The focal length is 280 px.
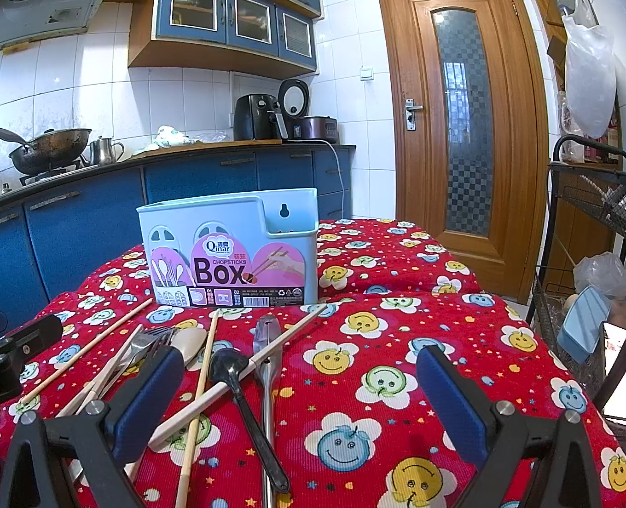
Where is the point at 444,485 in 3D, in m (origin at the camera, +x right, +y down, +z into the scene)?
(0.064, 0.107, 0.088)

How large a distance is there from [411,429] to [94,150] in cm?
131.0

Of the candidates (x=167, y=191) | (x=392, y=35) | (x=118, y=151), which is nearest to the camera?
(x=167, y=191)

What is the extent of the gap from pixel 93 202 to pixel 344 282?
2.337 ft

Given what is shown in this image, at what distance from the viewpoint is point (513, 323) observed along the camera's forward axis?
0.205m

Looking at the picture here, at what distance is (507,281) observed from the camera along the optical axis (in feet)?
4.243

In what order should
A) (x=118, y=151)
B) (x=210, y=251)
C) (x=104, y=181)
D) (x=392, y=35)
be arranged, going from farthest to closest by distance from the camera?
(x=392, y=35), (x=118, y=151), (x=104, y=181), (x=210, y=251)

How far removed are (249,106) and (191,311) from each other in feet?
4.202

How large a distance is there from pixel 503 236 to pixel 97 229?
5.677 ft

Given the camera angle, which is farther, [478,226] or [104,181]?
[478,226]

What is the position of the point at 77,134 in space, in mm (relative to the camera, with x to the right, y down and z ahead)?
(-750, -403, 610)

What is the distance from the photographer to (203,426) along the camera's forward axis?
5.16 inches

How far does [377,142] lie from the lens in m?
1.532

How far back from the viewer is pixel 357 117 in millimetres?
1546

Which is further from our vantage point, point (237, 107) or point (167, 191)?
point (237, 107)

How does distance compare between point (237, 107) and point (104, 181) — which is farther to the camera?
point (237, 107)

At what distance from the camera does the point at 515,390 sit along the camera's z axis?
0.135 meters

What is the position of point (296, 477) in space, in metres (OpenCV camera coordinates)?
(-0.007, 0.106, 0.103)

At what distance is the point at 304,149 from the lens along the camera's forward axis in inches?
50.61

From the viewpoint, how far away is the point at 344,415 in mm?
140

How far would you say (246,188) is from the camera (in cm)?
105.2

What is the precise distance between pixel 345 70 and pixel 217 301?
170.9cm

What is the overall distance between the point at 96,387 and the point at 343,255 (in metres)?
0.325
